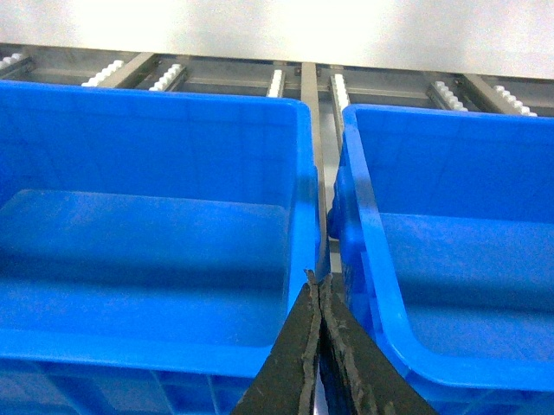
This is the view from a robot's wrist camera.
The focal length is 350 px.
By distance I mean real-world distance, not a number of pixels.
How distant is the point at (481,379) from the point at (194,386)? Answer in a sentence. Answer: As the crow flies, the point at (194,386) to the point at (481,379) is 14.4 centimeters.
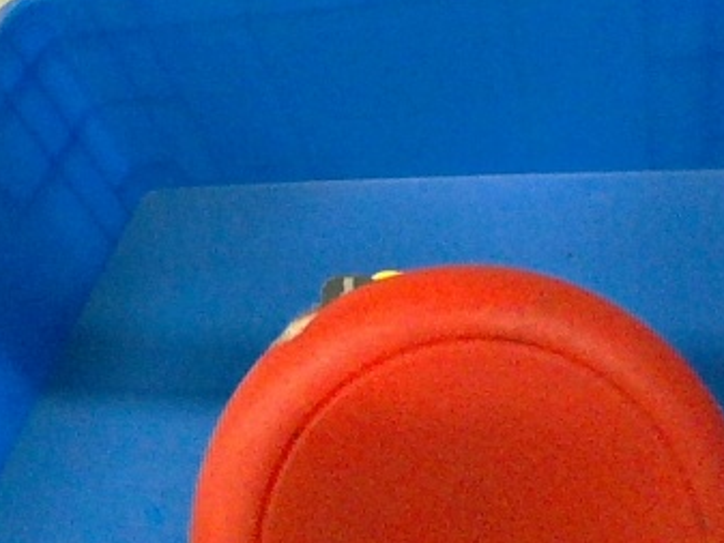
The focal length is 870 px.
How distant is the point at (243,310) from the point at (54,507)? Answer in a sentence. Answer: As the crow flies, the point at (54,507) to the point at (243,310) is 14.4 centimeters.
